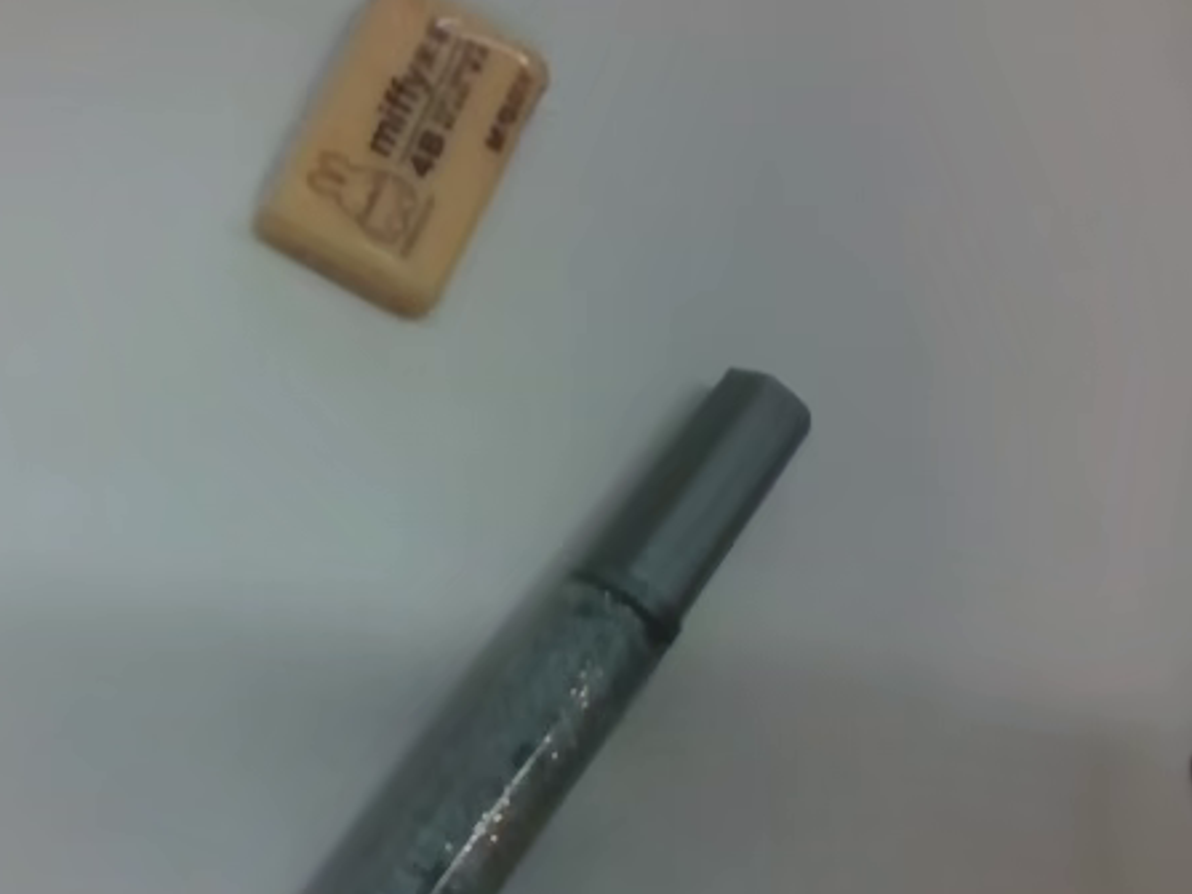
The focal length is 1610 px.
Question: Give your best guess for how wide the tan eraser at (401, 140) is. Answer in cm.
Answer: 2.3 centimeters, roughly.

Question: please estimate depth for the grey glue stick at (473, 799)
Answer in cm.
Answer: Roughly 17.0 centimeters from the viewpoint.

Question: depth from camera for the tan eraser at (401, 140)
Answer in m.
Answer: Looks like 0.178 meters.

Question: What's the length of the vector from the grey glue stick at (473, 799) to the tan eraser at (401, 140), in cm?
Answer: The distance is about 7.2 centimeters.

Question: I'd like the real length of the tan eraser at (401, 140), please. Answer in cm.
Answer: Estimated 3.4 centimeters.

